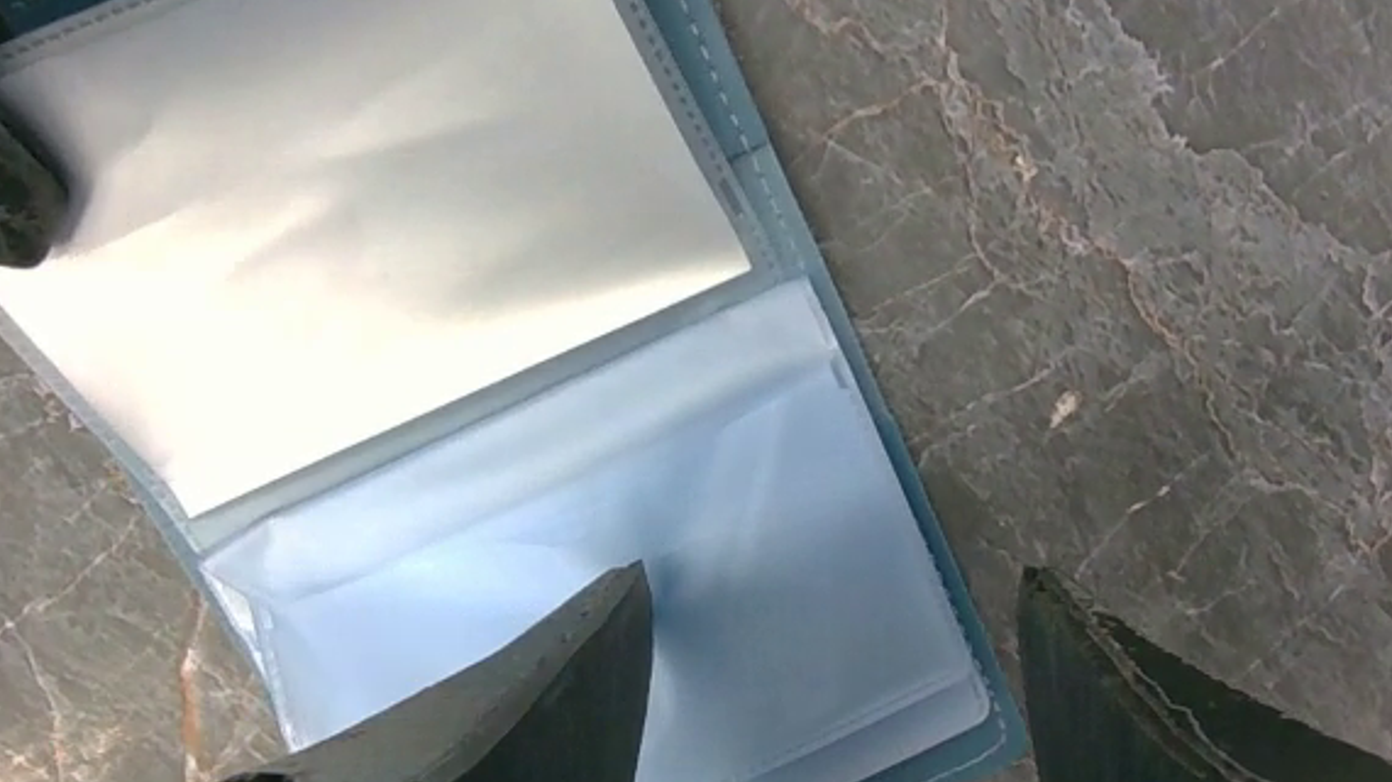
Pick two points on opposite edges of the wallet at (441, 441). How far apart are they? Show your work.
Real size ≈ 10.5 cm
Opposite edges: (182, 554), (827, 273)
Size in pixels = √((827 − 182)² + (554 − 273)²) = 704 px
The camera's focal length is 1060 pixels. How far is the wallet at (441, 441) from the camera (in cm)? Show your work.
Distance from the camera = focal length × real size ÷ size in pixels = 1060 × 10.5 ÷ 704 = 15.8 cm
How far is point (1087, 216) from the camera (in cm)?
15.2
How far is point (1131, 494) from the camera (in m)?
0.162
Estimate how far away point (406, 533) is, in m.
0.156
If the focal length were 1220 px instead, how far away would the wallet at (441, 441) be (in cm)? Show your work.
Distance from the camera = focal length × real size ÷ size in pixels = 1220 × 10.5 ÷ 704 = 18.2 cm
